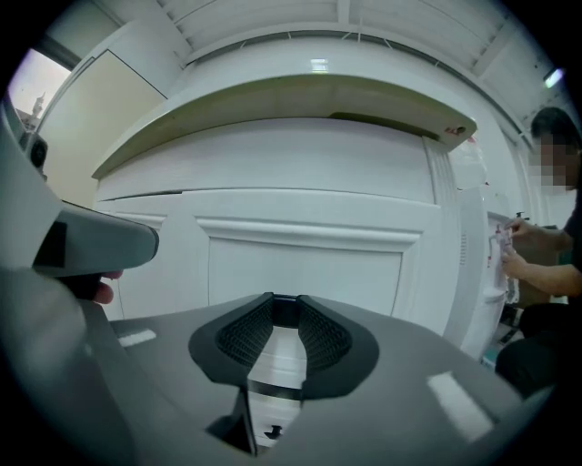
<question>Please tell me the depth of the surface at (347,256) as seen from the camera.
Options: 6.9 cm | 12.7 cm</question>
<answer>12.7 cm</answer>
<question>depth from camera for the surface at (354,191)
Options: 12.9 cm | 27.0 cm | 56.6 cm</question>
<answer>12.9 cm</answer>
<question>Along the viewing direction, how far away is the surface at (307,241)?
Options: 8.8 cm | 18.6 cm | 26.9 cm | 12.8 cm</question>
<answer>12.8 cm</answer>
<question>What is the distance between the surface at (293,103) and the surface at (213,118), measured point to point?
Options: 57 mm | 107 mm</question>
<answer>107 mm</answer>
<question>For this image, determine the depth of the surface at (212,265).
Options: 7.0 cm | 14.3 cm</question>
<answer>14.3 cm</answer>
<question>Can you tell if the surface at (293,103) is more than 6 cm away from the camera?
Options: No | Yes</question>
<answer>Yes</answer>
